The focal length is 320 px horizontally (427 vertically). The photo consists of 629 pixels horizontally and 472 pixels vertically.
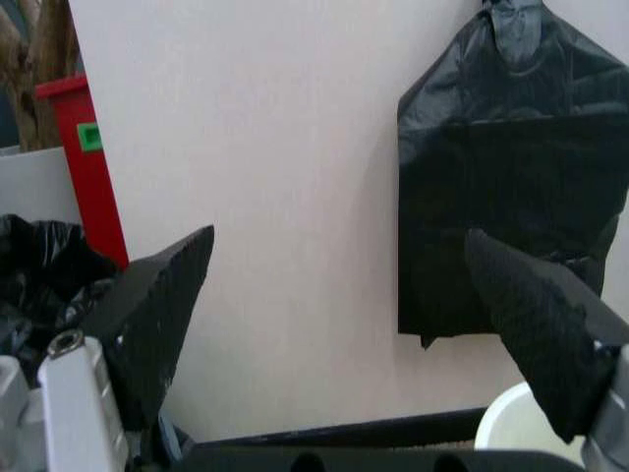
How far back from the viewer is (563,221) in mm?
440

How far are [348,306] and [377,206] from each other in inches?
5.26

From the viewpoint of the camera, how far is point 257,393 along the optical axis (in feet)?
1.846

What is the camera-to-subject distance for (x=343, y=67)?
0.455m

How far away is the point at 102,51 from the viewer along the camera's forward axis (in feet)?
1.477

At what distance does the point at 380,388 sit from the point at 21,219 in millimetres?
706

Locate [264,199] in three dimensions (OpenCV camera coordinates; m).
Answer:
(-0.077, -0.047, 0.494)

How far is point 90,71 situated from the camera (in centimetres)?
45.6

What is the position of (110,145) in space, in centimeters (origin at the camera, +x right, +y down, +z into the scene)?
(-31.1, -10.8, 47.8)

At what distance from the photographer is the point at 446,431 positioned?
551 millimetres

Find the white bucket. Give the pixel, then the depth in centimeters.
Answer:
[506,429], 30.8 centimeters

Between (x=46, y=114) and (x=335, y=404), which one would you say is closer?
(x=335, y=404)

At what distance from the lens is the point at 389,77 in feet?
1.498

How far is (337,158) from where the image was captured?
48.1cm

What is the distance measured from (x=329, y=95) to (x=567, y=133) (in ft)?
1.048

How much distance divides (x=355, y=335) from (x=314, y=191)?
0.197 metres

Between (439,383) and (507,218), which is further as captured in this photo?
(439,383)

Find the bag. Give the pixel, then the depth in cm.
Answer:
(511, 197), 43.5 cm

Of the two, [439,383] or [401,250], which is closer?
[401,250]
